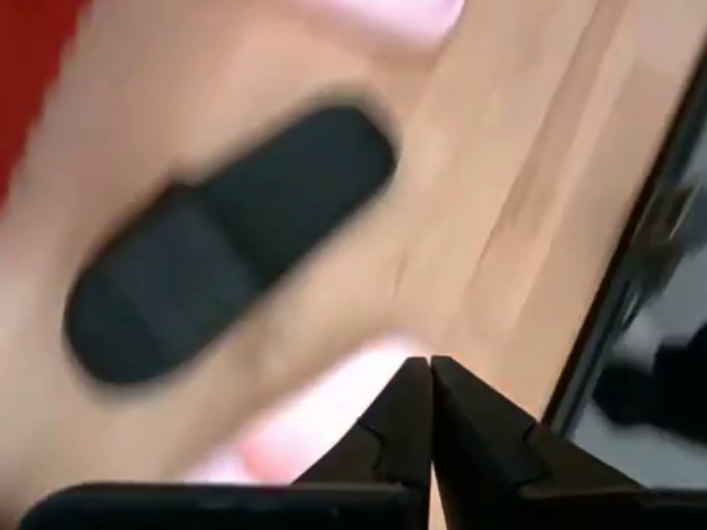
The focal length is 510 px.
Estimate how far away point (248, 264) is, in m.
0.316
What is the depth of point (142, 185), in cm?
37.4
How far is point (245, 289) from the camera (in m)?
0.312
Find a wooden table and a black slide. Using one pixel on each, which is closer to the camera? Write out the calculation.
Wooden table: at (519, 190), depth: about 40.2 cm
Black slide: at (228, 237), depth: about 30.9 cm
Compare the depths: 30.9 < 40.2
Answer: black slide
